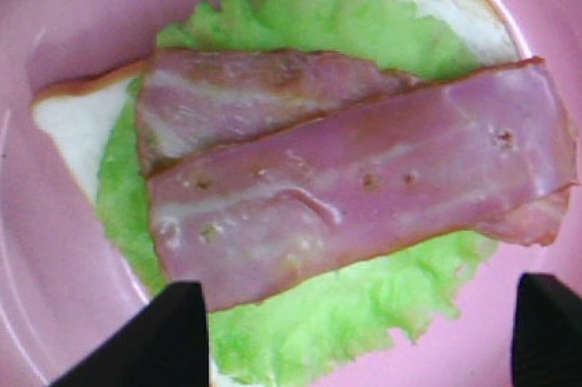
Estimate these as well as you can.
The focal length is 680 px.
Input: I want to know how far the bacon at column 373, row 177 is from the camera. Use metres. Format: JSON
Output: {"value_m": 0.191}
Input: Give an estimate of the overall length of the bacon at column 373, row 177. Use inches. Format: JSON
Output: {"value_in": 5.0}
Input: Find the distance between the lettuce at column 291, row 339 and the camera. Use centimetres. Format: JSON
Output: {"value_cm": 19.8}
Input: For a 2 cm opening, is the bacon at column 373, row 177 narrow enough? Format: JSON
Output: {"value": false}
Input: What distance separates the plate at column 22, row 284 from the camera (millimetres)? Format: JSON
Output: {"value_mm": 188}
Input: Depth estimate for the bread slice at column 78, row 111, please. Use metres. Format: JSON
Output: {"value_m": 0.171}
